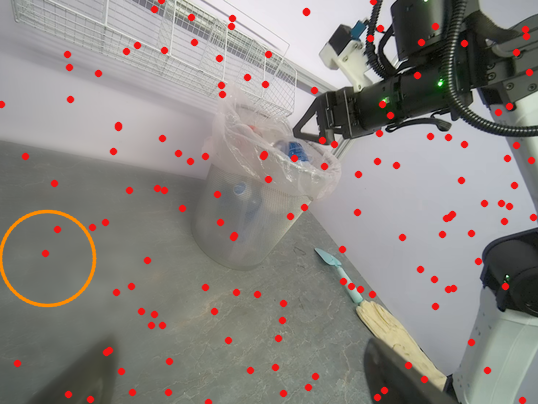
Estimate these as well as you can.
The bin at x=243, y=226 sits sixteen inches from the gripper's fingertips.
